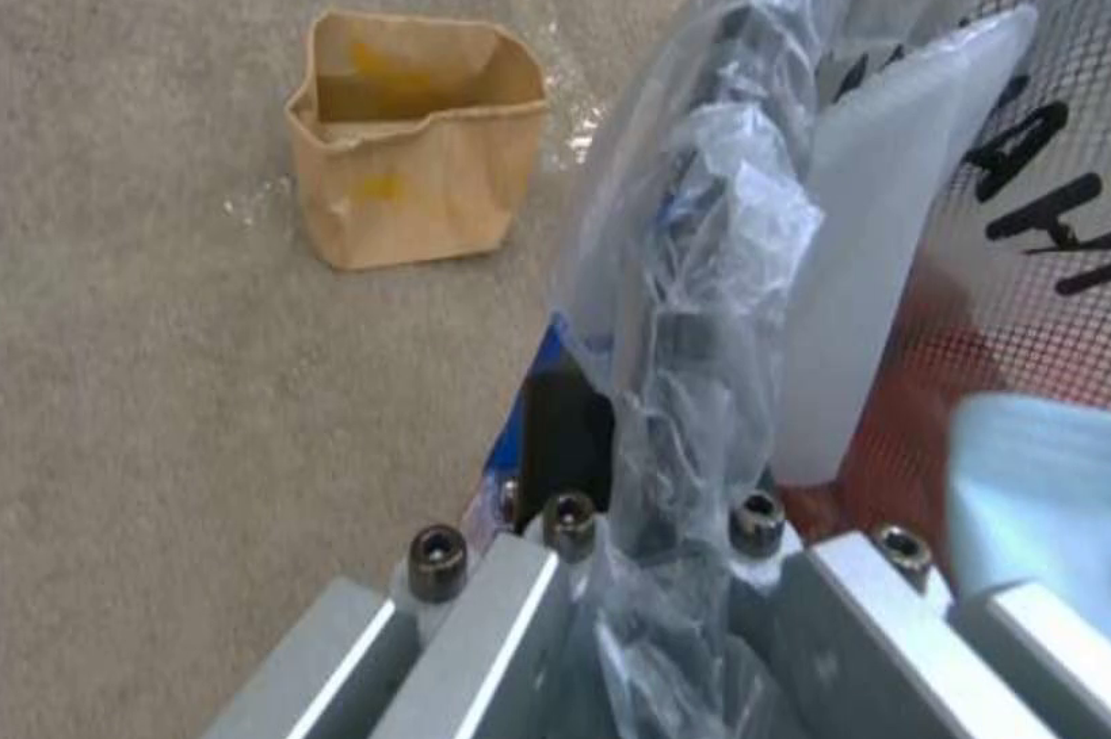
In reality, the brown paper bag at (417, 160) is 17 centimetres wide.
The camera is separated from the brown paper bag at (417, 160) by 44 centimetres.
